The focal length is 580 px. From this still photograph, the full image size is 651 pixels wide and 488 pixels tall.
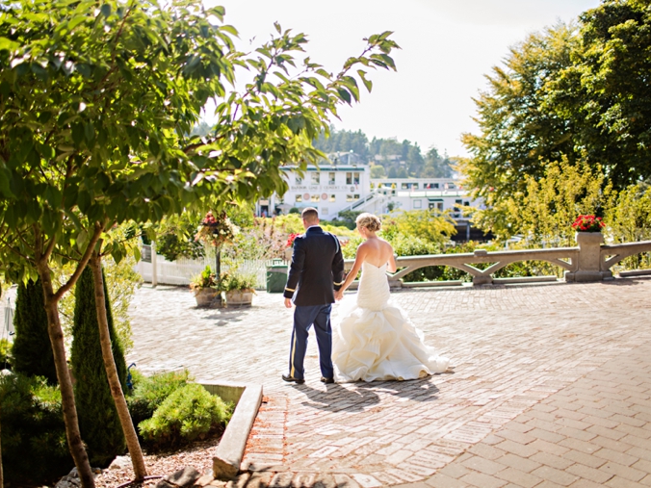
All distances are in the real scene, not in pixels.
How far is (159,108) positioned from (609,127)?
22361mm

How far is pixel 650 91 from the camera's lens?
21.0 m

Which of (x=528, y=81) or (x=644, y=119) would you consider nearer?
(x=644, y=119)

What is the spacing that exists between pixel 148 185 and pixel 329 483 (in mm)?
2420

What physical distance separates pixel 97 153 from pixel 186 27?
2.86 feet

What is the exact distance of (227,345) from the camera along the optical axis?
10046 millimetres

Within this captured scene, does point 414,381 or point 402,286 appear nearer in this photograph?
point 414,381

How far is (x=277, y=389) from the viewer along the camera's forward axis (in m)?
6.82

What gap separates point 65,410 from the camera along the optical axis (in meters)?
4.06

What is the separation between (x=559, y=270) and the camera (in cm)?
1781

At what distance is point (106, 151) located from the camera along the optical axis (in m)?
3.15

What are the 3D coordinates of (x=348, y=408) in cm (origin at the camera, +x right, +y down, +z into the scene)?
(23, 169, 595)

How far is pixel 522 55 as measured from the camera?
30.3m

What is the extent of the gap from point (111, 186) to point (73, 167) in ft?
3.20

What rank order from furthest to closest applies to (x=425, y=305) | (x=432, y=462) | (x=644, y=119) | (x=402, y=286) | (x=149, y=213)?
(x=644, y=119) → (x=402, y=286) → (x=425, y=305) → (x=432, y=462) → (x=149, y=213)

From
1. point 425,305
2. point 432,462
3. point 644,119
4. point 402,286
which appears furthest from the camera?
point 644,119

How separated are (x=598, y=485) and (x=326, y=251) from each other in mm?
4005

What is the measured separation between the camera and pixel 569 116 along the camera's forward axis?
25083 millimetres

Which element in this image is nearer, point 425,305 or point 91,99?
point 91,99

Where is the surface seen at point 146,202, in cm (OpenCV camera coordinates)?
(-91, -21, 294)

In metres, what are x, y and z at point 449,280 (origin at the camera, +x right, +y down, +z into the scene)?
(3.80, 1.12, 17.92)

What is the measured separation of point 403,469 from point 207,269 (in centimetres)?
1232

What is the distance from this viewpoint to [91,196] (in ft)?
9.63
